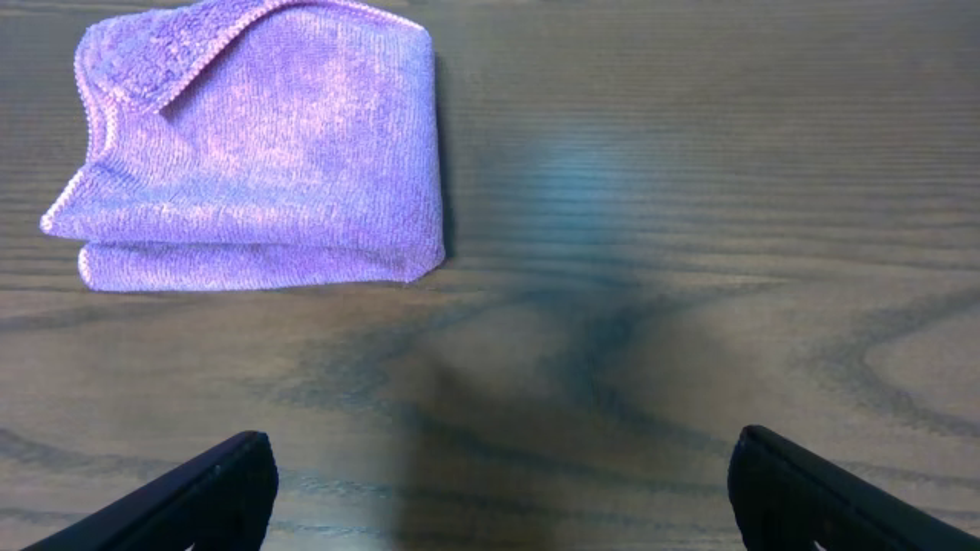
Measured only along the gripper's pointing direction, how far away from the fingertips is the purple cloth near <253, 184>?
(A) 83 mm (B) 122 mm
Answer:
(B)
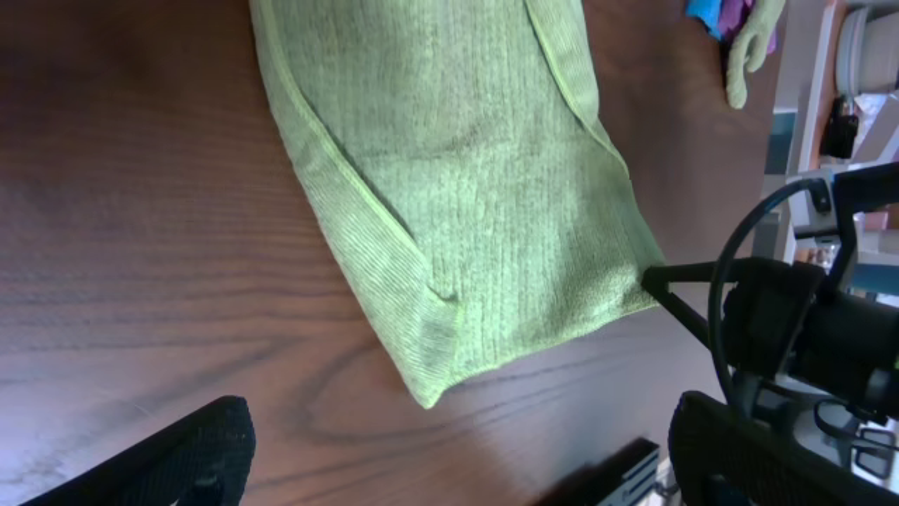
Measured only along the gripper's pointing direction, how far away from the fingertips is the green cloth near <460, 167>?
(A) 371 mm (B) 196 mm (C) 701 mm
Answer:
(B)
